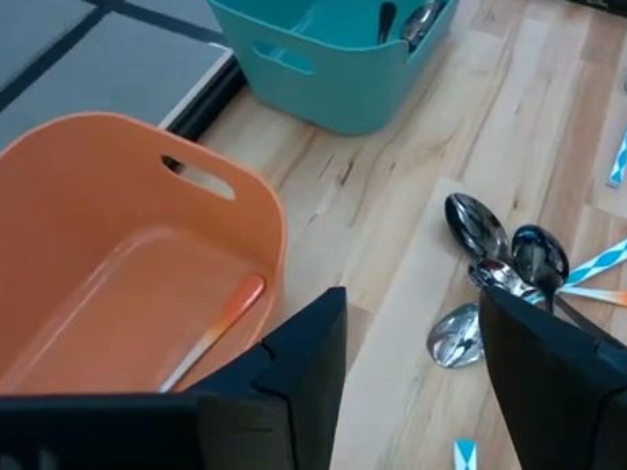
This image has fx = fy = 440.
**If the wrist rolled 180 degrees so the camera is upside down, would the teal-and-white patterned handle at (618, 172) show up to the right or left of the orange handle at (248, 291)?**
left

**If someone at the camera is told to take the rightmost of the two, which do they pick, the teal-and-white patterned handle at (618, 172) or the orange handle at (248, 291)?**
the teal-and-white patterned handle

